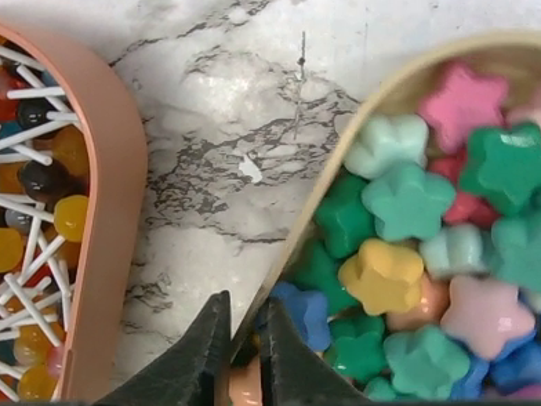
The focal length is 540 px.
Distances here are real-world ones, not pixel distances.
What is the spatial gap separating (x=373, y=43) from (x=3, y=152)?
0.379 feet

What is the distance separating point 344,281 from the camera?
156 mm

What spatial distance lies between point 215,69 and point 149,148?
0.034 m

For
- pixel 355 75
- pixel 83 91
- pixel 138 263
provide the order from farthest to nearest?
pixel 138 263
pixel 355 75
pixel 83 91

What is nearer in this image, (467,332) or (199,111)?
(467,332)

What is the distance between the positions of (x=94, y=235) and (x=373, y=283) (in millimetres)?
78

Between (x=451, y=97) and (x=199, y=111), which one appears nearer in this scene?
(x=451, y=97)

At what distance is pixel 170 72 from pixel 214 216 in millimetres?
48

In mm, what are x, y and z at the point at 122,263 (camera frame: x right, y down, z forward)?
(-47, 19, 172)

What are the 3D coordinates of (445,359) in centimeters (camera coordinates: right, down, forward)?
(4.9, 4.4, 14.9)

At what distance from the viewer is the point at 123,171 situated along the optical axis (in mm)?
154

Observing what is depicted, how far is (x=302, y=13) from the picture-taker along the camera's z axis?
165mm

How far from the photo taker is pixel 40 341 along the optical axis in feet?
0.579

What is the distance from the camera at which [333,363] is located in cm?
15.8

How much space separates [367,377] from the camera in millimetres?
160

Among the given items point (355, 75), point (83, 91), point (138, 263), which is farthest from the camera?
point (138, 263)

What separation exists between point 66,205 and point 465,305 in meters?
0.119

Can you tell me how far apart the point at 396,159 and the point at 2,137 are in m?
0.118

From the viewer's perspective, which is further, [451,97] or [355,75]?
[355,75]

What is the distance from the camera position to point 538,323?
5.98 inches

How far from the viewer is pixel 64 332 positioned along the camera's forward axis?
0.562 ft

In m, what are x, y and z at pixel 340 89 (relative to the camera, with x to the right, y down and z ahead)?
(0.021, -0.034, 0.167)

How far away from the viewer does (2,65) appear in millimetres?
166
